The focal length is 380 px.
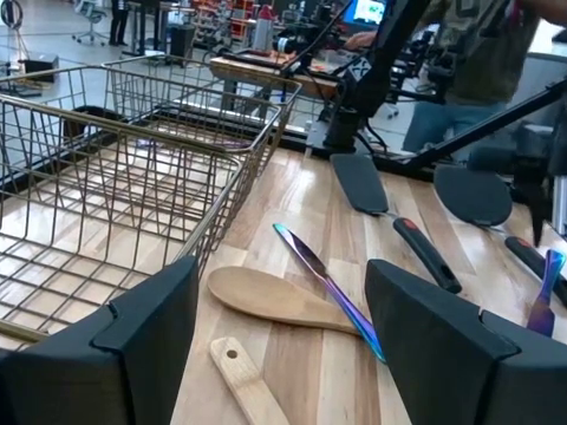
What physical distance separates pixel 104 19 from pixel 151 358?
4.851 m

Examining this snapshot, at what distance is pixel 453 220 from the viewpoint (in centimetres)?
62.4

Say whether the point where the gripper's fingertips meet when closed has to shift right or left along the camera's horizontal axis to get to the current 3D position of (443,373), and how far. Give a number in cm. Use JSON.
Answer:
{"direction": "right", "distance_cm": 3.0}

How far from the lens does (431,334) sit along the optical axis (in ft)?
0.255

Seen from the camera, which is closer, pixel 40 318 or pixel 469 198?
pixel 40 318

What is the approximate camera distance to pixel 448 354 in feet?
0.240

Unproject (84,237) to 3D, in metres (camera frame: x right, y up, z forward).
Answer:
(-0.207, -0.026, 0.380)

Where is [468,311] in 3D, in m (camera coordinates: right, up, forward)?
(0.036, -0.019, 0.077)

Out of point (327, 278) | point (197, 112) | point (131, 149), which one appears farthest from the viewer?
point (197, 112)

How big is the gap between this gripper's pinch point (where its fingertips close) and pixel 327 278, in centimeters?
29.5

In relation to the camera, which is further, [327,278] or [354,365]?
[327,278]

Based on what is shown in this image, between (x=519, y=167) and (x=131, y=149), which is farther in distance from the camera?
(x=131, y=149)

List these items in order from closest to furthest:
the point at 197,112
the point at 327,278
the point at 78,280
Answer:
the point at 78,280, the point at 327,278, the point at 197,112

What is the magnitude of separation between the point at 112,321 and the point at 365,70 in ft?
2.206

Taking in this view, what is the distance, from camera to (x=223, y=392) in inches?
10.43

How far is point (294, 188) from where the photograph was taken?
0.608m

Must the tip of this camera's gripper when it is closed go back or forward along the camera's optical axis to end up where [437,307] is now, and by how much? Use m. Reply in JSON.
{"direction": "back", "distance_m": 0.031}

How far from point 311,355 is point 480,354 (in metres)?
0.266

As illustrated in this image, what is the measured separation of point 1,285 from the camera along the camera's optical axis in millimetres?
300

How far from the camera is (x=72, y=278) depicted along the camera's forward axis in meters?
0.327

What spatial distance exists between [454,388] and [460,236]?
21.49 inches

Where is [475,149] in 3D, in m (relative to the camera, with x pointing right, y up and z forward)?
(0.205, 0.068, 0.428)

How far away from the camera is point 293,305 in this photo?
35.1cm

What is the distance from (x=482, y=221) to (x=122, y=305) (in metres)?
0.635

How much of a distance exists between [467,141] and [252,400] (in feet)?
2.093

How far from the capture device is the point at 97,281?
1.079ft

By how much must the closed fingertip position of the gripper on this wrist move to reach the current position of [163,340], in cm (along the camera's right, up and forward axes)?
(-2.4, -0.4, -3.8)
